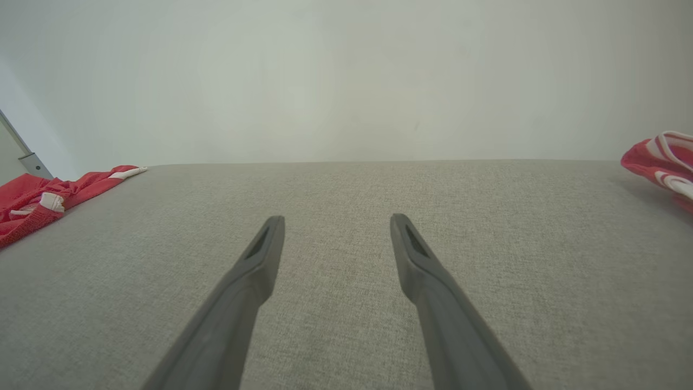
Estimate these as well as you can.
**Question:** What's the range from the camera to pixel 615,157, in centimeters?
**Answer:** About 37 centimeters

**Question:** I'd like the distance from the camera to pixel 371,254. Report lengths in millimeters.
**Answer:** About 180 millimeters

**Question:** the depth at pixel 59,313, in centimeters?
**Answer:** About 18 centimeters

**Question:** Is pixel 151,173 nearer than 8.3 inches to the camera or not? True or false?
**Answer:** False

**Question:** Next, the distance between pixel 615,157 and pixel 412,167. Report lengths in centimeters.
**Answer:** About 33 centimeters

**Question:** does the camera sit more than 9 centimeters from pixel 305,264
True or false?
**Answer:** True

